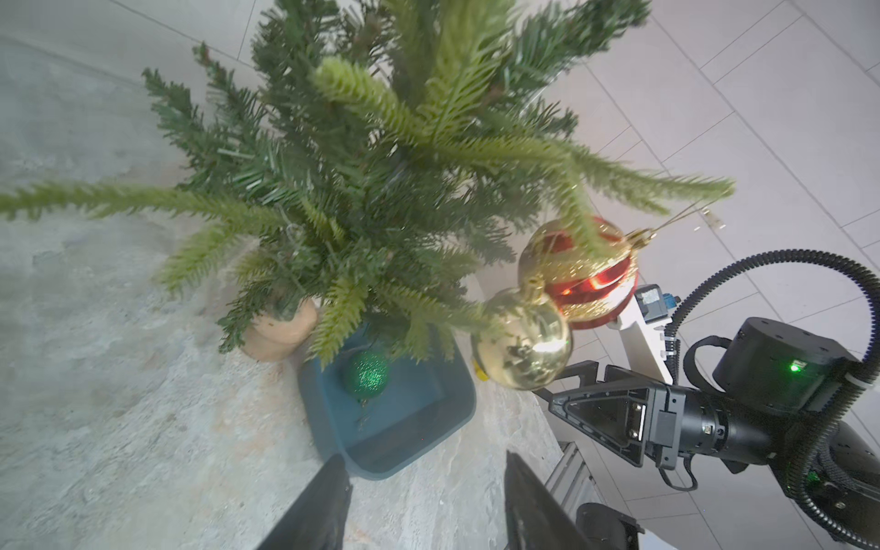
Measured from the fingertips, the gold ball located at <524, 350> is 0.085 m away.
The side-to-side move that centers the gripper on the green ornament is 0.077 m left.
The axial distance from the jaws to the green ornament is 0.218 m.
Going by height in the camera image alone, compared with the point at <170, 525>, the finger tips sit higher.
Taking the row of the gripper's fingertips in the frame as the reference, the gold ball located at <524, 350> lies above it.
